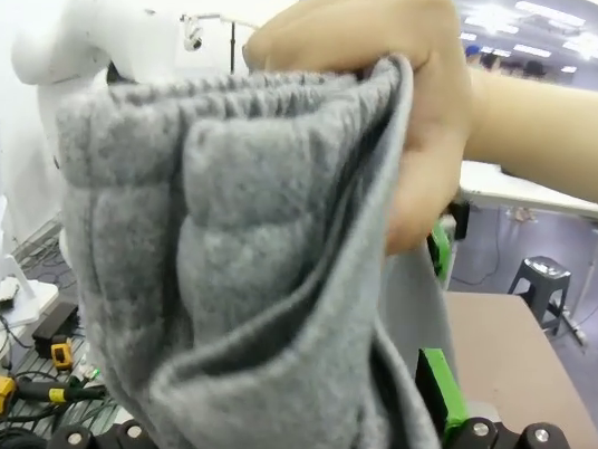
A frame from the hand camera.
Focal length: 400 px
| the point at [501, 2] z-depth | 172.5 in. |
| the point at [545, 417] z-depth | 20.1 in. |
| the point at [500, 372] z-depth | 24.4 in. |
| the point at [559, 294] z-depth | 79.8 in. |
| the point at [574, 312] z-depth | 83.7 in. |
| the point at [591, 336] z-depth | 78.8 in. |
